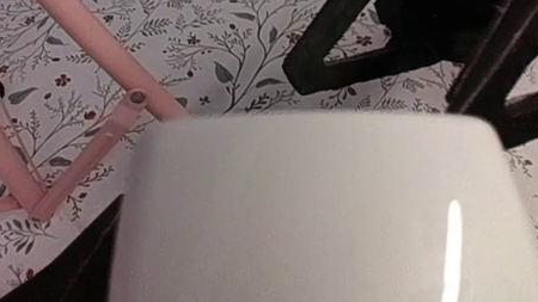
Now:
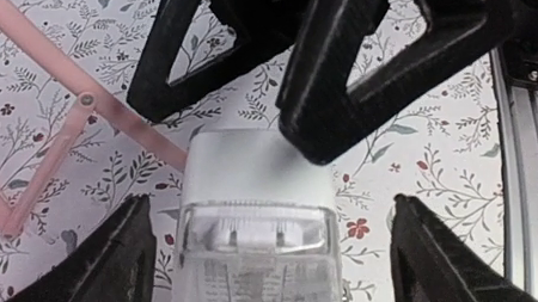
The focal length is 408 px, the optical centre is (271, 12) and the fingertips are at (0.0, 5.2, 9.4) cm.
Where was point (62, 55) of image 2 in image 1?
[130, 31]
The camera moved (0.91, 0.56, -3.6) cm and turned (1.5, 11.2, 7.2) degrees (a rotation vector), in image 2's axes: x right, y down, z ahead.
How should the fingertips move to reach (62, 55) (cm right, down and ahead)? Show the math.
In image 1: (130, 31)
Lens distortion: too large to triangulate
Depth by eye ≈ 17.8 cm
Right of the camera ≈ -10.0 cm
Down from the camera ≈ 2.1 cm
From the fingertips = (right, down, depth) − fingertips = (-10.0, 2.1, 17.8) − (0.0, 5.2, 9.4) = (-10.0, -3.1, 8.4) cm
If I closed now, would that point be between the fingertips? no
